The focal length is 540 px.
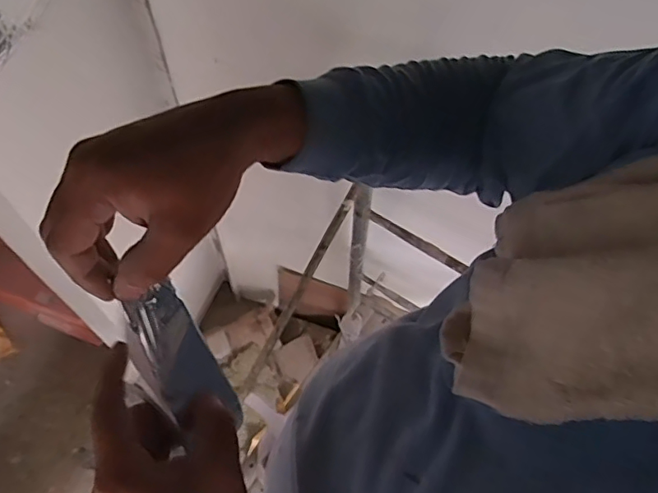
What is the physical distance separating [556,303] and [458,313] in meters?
0.059

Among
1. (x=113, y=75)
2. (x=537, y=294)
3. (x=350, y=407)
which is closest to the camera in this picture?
(x=537, y=294)

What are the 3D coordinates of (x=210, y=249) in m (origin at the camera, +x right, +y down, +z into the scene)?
(-0.475, 0.012, 2.153)

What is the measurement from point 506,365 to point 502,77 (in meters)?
0.220

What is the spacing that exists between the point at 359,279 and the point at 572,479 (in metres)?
1.343

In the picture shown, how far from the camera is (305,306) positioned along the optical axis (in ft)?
7.237

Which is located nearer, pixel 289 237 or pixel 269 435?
pixel 269 435

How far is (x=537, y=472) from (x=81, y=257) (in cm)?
24.6

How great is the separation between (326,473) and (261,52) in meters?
0.959

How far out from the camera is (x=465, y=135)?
37.5cm

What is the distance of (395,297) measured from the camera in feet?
4.895

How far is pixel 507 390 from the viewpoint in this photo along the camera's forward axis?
249 millimetres

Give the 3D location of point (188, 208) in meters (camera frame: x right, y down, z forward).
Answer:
(-0.074, -0.020, 0.284)

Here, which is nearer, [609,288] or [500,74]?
[609,288]

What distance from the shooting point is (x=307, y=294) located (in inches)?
80.70

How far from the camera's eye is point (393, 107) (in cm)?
36.3

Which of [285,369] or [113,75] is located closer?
[113,75]

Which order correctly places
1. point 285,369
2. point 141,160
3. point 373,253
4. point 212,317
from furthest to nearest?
point 212,317 → point 285,369 → point 373,253 → point 141,160

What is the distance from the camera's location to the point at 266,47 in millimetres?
1095

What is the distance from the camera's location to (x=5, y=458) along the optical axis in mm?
1980

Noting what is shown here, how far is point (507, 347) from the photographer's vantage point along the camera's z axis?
0.252 m

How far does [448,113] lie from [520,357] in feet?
0.620

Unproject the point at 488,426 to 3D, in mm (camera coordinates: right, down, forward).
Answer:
(76, 87, 258)
